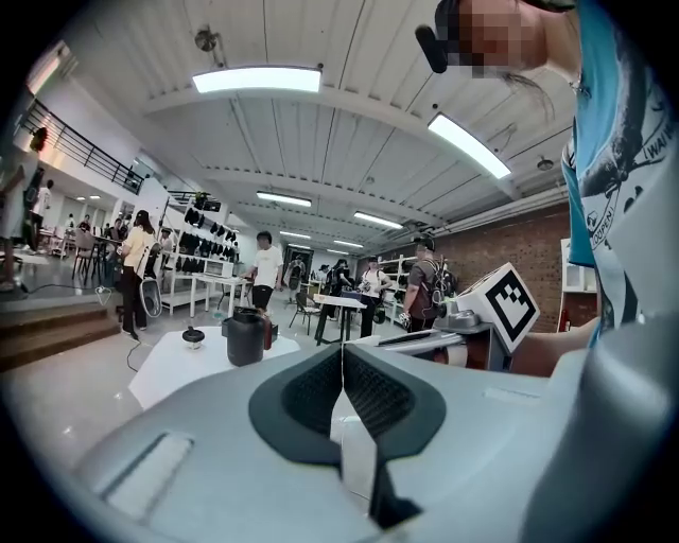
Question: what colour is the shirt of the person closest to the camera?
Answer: mostly blue

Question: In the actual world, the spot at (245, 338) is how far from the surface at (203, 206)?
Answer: 8.11 meters

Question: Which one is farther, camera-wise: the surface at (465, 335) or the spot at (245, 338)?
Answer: The spot at (245, 338)

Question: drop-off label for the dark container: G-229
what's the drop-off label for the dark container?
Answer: the dark container's drop-off label is G-229.

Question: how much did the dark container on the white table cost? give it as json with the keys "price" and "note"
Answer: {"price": null, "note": "can't tell the price from the photo"}

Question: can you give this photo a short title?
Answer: busy workshop seen from a gripper

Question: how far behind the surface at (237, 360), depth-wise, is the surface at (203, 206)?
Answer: 5.00 meters

